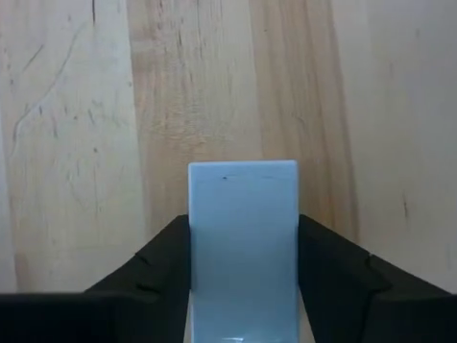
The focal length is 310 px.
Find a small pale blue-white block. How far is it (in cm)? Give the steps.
Position in the image: (243, 192)
Edge pixels: (191, 251), (297, 251)
Apparent size = 297 − 191 = 106 px
Actual size ≈ 3.1 cm
Depth = focal length × actual size / apparent size = 310 × 3.1 / 106 = 9.1 cm
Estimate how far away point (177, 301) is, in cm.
7.9
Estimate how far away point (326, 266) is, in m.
0.08
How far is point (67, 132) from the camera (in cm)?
10.3
